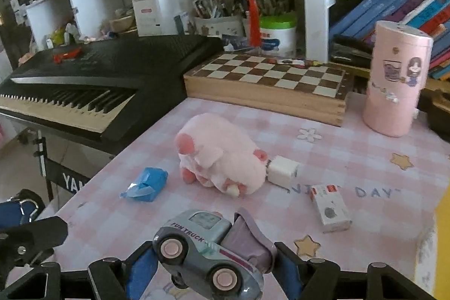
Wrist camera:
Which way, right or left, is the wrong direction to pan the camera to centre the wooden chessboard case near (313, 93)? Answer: Left.
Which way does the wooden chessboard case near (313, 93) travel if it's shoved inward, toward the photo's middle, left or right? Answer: Left.
